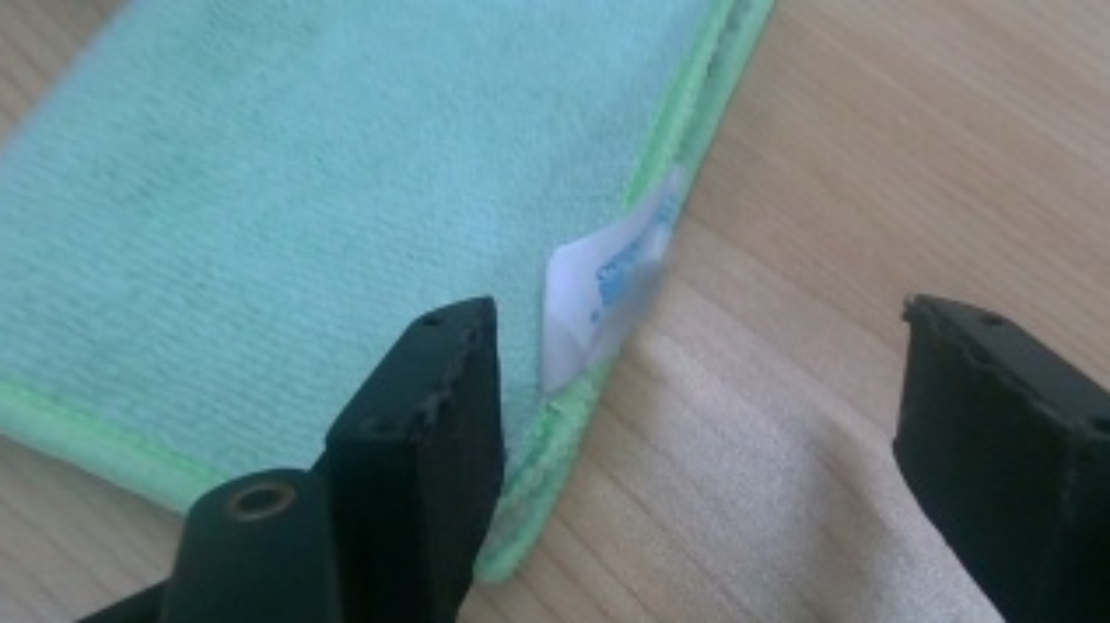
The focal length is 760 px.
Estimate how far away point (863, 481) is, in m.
0.124
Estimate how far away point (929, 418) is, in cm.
9.2
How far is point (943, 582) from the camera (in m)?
0.117
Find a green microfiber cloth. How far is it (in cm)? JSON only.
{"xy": [407, 71], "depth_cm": 16.1}
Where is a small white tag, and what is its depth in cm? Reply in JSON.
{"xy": [604, 267], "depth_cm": 13.3}
